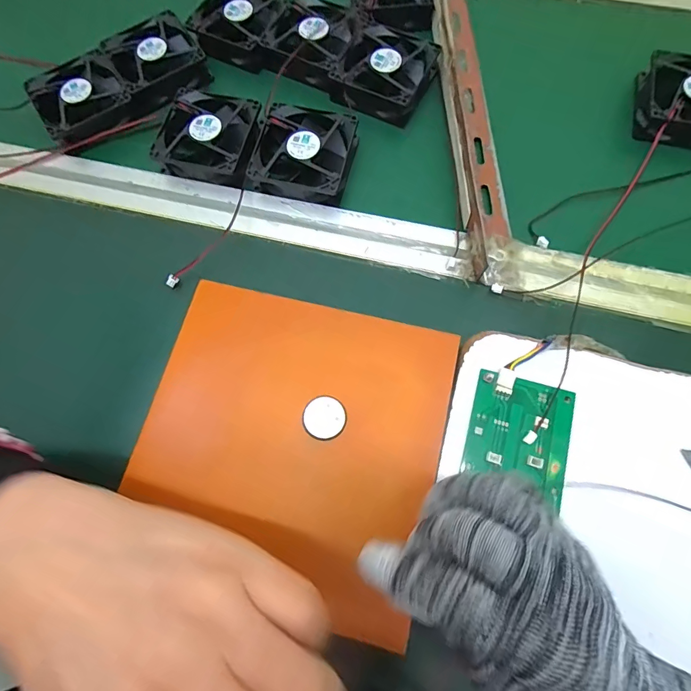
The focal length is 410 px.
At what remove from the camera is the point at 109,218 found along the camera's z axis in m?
0.527

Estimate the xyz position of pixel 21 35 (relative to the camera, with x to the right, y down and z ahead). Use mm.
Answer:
(-466, -446, 584)

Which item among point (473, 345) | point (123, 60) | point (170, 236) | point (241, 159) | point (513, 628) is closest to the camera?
point (513, 628)

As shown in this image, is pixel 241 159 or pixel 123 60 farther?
pixel 123 60

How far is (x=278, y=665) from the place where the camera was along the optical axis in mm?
129

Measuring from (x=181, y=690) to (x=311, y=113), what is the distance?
0.391 metres

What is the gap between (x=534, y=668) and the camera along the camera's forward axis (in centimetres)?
14.3

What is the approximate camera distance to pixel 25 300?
0.486 meters

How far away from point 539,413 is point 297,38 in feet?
1.305

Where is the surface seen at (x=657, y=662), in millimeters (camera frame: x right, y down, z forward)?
(143, 145, 186)

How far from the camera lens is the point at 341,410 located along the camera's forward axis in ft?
0.922

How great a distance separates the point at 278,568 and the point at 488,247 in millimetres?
283

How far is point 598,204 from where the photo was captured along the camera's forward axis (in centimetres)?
34.6

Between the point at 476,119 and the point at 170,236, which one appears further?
the point at 170,236

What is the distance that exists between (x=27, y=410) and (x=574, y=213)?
69.1 centimetres

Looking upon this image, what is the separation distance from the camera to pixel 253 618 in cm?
13.6

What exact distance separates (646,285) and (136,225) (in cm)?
59.3

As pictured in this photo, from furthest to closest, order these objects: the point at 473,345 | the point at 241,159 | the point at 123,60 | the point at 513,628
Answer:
the point at 123,60, the point at 241,159, the point at 473,345, the point at 513,628

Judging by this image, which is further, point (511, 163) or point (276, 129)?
point (511, 163)

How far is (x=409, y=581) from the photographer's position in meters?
0.169

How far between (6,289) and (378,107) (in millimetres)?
451

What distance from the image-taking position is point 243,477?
27.7cm

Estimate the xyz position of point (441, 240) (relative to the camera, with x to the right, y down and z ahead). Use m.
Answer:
(0.081, -0.089, 0.342)
